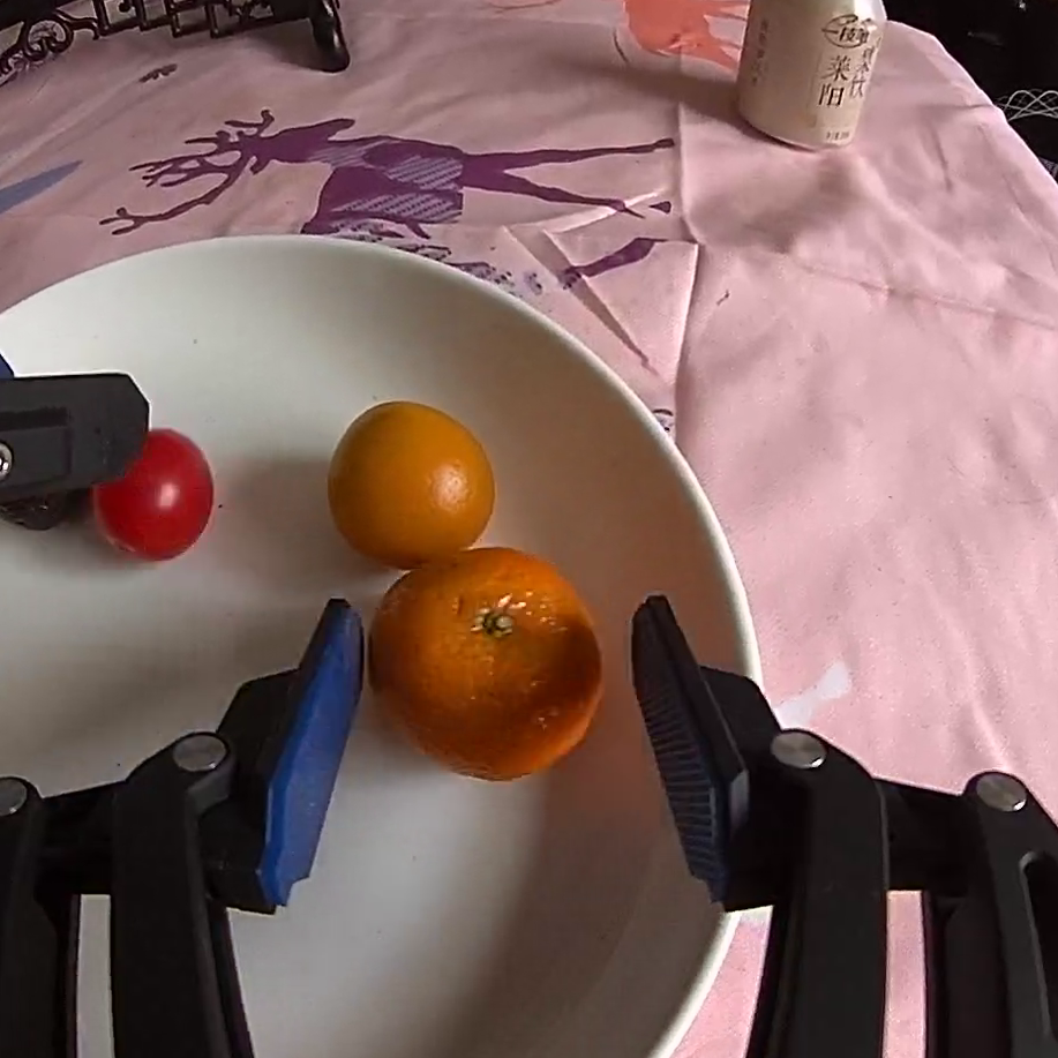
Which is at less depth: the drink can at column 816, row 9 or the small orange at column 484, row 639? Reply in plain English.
The nearer one is the small orange.
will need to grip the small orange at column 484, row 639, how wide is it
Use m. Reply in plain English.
Something like 0.041 m.
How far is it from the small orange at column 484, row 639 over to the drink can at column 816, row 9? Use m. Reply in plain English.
0.286 m
